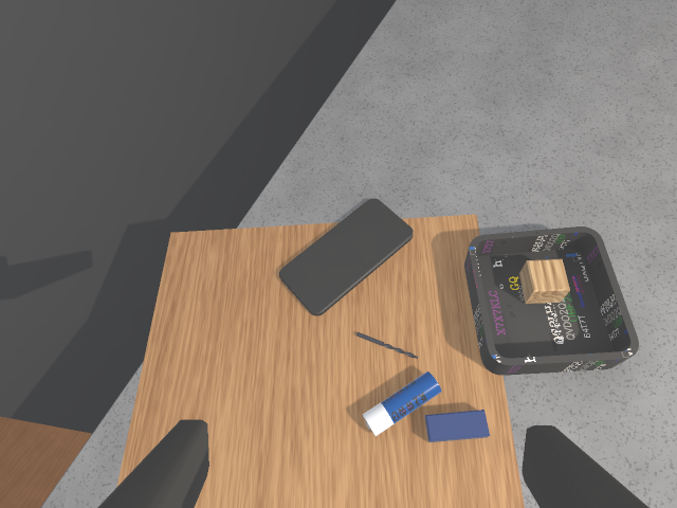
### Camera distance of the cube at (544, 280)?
15.9 in

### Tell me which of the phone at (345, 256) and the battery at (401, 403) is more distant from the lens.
the phone

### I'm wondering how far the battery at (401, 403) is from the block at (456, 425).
1.9 in

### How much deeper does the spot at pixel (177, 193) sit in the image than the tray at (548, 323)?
14.6 in

